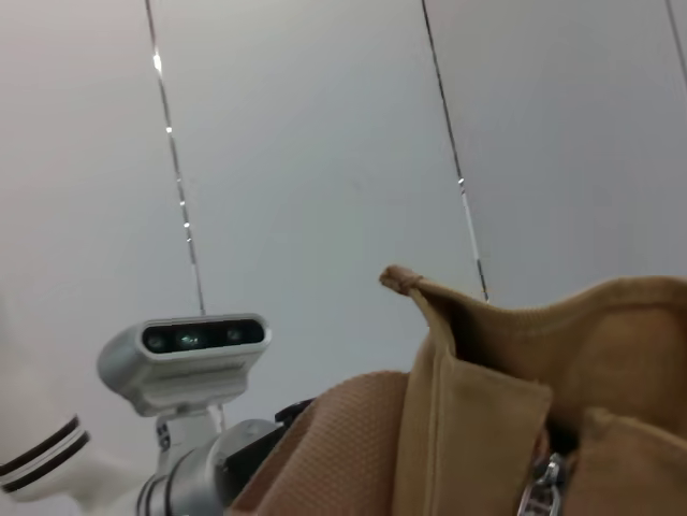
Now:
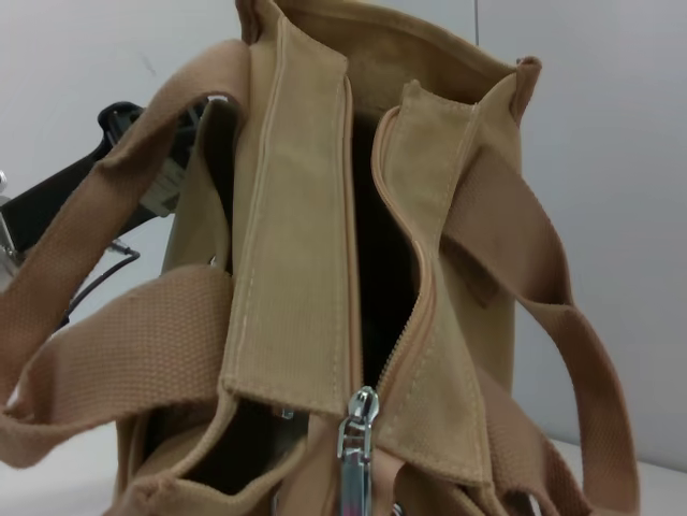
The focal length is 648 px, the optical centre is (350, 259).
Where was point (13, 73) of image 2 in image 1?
[252, 219]
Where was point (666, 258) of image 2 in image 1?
out of view
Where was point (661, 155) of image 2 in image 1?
out of view
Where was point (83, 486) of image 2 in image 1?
out of view
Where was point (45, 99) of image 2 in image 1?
[280, 235]
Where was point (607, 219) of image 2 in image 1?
out of view
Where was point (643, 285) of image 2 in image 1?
out of view
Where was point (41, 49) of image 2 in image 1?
[271, 193]
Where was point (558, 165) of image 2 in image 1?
out of view
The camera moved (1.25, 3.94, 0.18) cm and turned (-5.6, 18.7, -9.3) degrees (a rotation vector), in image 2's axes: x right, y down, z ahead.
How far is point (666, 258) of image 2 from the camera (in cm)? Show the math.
Same point in image 1: out of view, so can't triangulate
Estimated depth ≈ 52.0 cm
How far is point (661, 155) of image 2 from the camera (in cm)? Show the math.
Same point in image 1: out of view, so can't triangulate
Estimated depth ≈ 51.0 cm
